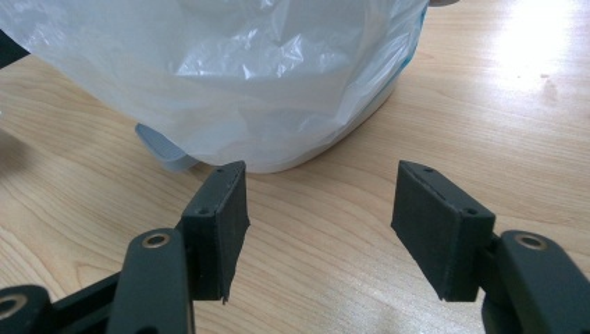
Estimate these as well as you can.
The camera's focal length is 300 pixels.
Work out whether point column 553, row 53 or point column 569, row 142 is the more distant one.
point column 553, row 53

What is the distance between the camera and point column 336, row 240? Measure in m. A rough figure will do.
0.17

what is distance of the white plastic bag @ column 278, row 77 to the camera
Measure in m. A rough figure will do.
0.11

